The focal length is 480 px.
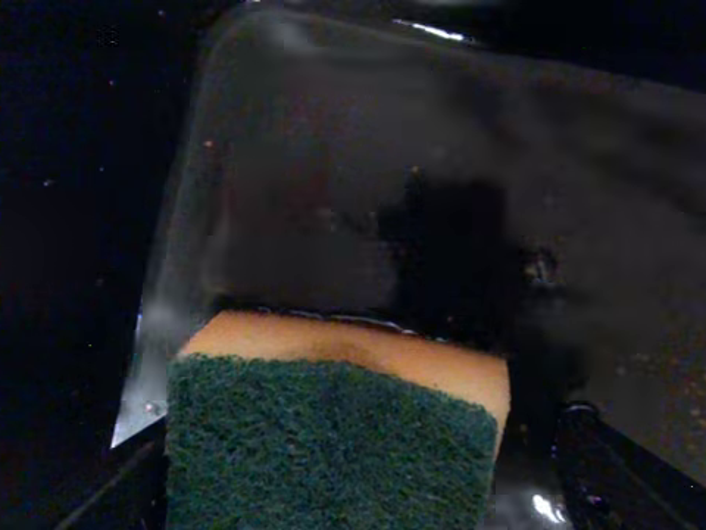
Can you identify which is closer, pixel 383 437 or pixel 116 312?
pixel 383 437

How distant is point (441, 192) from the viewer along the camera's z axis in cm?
9.5

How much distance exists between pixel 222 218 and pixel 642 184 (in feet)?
0.276

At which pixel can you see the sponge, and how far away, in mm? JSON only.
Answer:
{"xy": [336, 443], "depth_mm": 76}

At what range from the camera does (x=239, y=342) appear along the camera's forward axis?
0.265 feet

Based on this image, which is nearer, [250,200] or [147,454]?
[147,454]

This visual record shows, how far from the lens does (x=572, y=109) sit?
0.292 ft

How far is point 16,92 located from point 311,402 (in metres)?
0.061

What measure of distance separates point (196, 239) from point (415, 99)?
5.4 cm

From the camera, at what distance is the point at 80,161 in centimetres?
8.1

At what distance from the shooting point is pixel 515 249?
93 mm

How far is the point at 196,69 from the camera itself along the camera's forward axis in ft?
0.323

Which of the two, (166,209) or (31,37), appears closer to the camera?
(31,37)

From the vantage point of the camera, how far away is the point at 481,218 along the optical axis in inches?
3.69

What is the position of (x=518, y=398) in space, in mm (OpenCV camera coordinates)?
(34, 27, 95)

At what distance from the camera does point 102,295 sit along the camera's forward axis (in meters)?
0.094

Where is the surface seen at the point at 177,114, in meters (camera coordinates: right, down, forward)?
(-0.035, -0.030, 0.098)

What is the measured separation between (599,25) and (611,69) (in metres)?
0.010
